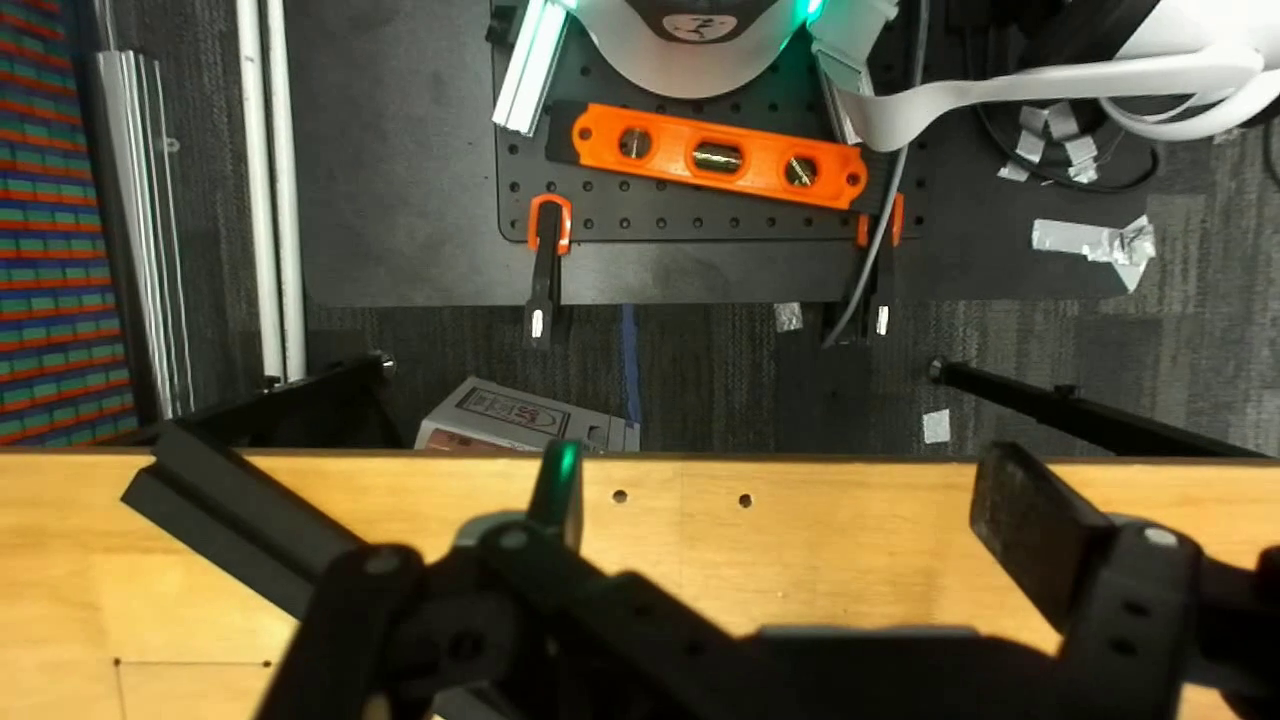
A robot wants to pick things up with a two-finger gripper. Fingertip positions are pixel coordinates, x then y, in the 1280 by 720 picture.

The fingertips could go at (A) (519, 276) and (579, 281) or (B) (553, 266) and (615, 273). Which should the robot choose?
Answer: A

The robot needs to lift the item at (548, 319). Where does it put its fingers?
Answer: [[521, 270], [575, 272]]

